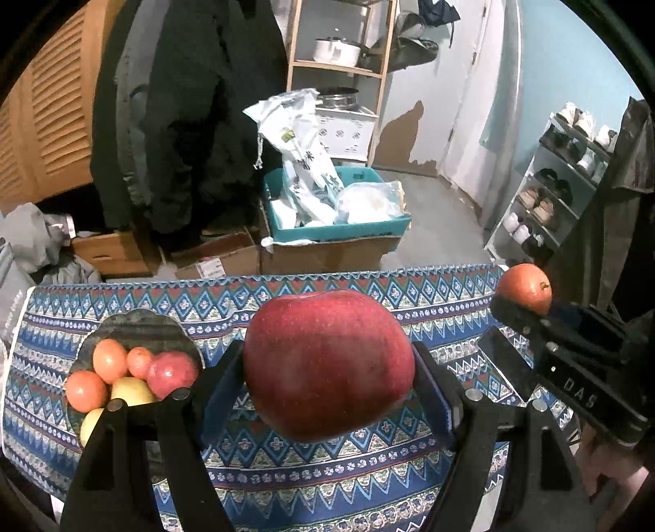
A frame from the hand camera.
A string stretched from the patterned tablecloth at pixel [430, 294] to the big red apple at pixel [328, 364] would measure 40cm.
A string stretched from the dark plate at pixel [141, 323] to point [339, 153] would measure 71cm.
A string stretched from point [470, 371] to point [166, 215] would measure 69cm.
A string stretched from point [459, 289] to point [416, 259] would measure 64cm.
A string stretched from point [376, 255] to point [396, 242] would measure 6cm.
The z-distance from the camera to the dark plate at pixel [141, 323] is 30cm.
